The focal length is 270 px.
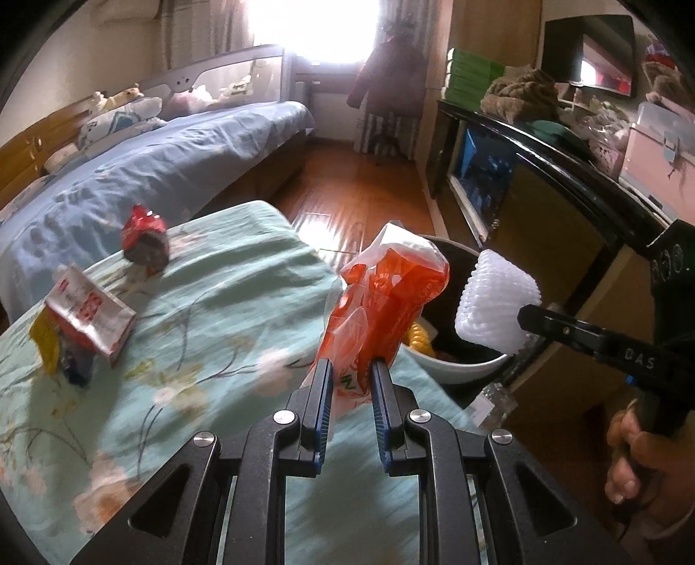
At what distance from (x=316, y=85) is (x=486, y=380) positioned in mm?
2695

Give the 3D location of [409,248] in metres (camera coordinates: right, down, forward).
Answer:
(0.028, -0.025, 0.130)

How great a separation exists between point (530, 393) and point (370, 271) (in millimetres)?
523

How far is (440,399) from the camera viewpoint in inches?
7.19

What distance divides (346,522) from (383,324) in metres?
0.120

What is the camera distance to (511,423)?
523 millimetres

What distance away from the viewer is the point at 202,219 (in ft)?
1.063

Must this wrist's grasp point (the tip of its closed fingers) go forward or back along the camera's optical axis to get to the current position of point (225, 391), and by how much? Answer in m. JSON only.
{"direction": "forward", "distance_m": 0.038}

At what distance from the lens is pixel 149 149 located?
1.571 ft

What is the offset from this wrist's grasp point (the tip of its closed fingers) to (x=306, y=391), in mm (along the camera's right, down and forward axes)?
(-17, 0, -33)

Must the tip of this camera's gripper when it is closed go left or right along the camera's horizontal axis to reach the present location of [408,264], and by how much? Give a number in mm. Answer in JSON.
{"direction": "right", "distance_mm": 27}

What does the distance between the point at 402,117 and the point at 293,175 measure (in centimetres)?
120.2

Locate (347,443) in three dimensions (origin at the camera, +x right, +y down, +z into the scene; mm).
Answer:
(-3, 92, 155)

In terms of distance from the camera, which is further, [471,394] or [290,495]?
[471,394]

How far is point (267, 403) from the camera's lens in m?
0.168

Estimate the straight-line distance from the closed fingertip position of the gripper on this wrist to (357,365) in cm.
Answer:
0.5

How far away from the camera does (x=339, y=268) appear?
1.056 meters

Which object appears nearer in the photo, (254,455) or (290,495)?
(254,455)

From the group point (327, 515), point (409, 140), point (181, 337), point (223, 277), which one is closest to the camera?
point (327, 515)

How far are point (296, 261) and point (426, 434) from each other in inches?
8.84

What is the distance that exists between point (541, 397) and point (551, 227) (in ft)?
1.134

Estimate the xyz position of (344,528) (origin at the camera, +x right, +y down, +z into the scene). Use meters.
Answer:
(-0.005, 0.133, 0.115)

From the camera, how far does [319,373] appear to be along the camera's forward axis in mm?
110

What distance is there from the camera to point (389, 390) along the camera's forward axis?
9.7 cm

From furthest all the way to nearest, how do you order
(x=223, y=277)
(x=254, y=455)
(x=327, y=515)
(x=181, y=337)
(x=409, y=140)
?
(x=409, y=140)
(x=223, y=277)
(x=181, y=337)
(x=327, y=515)
(x=254, y=455)

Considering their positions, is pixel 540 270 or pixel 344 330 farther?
pixel 540 270

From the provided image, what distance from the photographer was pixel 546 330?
0.471 feet
